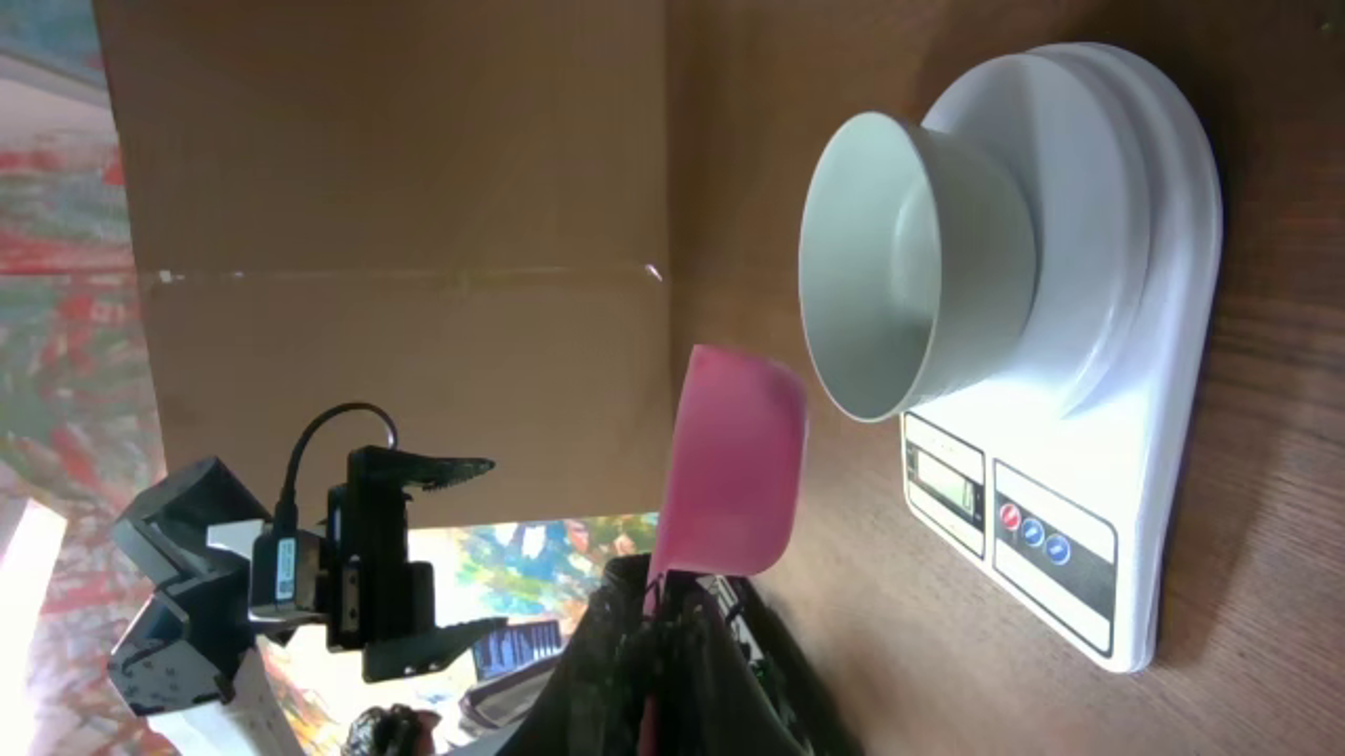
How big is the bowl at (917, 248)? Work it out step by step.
Real span ≈ 9.6 cm
Edge pixels: (918, 127), (918, 404)
Span in pixels = 404 - 127 = 277 px
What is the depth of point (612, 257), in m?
1.05
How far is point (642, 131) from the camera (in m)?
1.03
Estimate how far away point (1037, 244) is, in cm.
23.6
